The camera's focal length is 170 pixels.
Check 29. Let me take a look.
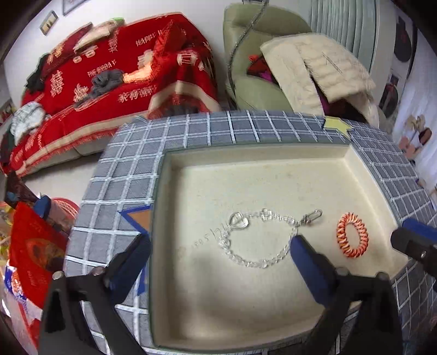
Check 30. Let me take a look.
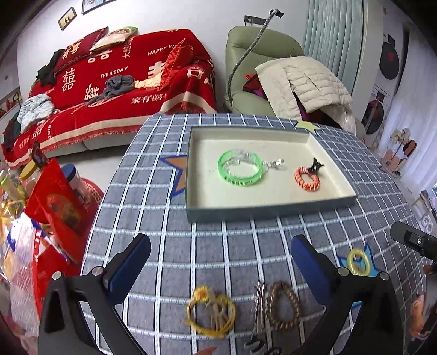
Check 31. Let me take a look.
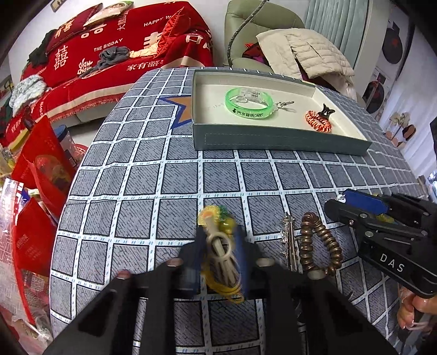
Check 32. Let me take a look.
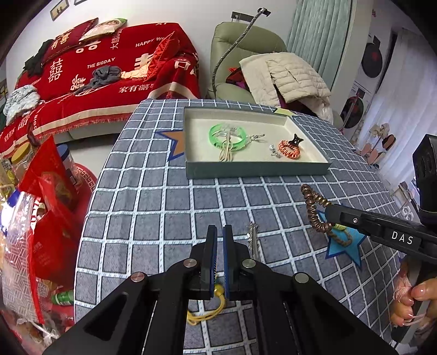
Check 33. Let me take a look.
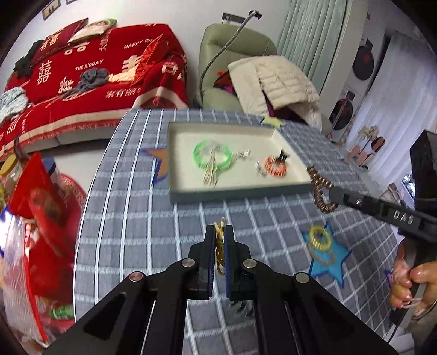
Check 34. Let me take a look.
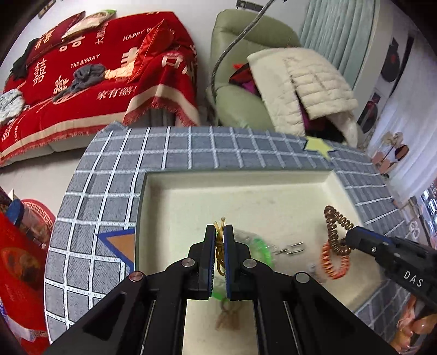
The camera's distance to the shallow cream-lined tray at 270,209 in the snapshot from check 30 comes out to 208 mm.
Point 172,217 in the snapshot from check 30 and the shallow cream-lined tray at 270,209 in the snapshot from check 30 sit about 131 mm from each other.
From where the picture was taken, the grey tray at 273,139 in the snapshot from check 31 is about 179 mm away.
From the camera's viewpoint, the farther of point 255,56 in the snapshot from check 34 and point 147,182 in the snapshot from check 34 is point 255,56 in the snapshot from check 34.
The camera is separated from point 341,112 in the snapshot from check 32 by 1258 mm.
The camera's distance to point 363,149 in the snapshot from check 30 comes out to 426 mm.
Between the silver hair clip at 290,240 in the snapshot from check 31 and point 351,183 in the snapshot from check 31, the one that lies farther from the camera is point 351,183 in the snapshot from check 31.
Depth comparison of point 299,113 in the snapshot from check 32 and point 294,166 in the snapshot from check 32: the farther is point 299,113 in the snapshot from check 32.
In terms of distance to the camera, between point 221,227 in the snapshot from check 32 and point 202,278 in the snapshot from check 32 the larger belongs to point 221,227 in the snapshot from check 32.
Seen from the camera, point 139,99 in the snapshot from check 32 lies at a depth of 834 mm.
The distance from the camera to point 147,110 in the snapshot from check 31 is 228 mm.
